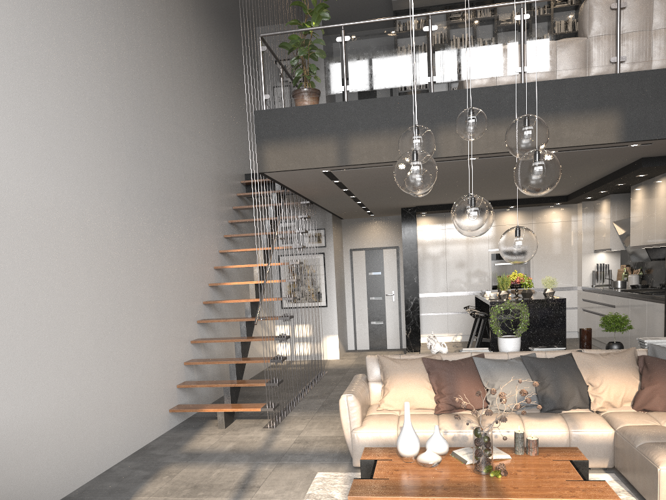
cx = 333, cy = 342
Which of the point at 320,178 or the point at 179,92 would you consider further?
the point at 179,92

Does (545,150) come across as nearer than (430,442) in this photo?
Yes

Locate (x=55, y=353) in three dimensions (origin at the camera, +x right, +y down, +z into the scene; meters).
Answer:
(-2.13, 0.08, 4.37)

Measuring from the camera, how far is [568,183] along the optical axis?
25.5ft

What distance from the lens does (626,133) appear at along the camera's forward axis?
5.15 m

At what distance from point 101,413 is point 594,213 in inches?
321

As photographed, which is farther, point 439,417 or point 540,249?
point 540,249

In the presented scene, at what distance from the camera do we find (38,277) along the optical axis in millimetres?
4200

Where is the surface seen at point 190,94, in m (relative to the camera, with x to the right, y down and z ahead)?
(-1.77, -3.09, 7.10)

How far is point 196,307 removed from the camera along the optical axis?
23.2ft

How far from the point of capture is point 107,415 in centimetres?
504

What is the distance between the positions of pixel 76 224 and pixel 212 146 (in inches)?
140

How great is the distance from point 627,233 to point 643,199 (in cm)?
99

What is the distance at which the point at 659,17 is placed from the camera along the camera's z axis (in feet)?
16.6

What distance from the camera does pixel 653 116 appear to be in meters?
5.10

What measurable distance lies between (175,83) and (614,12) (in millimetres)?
4638

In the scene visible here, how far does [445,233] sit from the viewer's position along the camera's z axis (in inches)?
397

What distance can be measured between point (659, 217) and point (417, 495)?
548cm

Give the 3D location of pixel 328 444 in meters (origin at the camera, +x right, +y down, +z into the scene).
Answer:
(-0.05, 0.96, 5.41)

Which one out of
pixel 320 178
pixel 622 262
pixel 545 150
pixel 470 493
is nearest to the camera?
pixel 545 150

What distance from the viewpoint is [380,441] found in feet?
14.9

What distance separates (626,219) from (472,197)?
18.9ft

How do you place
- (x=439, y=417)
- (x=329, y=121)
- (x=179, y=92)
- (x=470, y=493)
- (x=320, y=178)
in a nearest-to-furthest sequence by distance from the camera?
(x=470, y=493) < (x=439, y=417) < (x=329, y=121) < (x=320, y=178) < (x=179, y=92)
